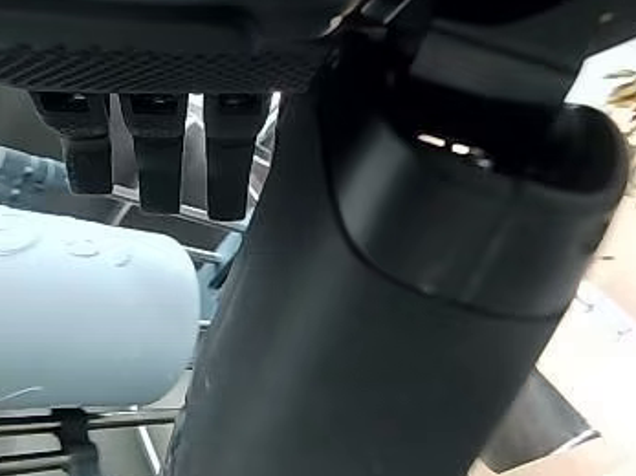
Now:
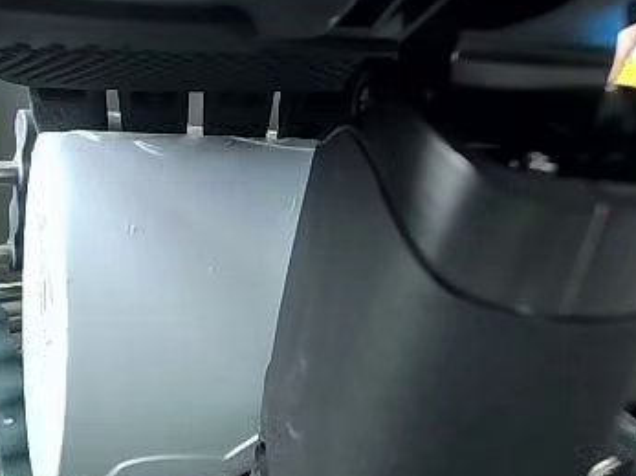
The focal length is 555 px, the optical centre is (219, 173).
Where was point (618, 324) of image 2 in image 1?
on the gripper
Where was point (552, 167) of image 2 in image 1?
on the gripper
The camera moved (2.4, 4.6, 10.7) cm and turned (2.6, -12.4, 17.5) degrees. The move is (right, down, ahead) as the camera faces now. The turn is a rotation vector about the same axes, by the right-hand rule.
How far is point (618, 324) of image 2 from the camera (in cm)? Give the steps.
Match in image 1: it moves with the camera, so can't triangulate
Depth by eye ≈ 5.6 cm
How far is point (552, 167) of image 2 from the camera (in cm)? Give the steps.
Match in image 1: it moves with the camera, so can't triangulate
Depth by eye ≈ 5.8 cm
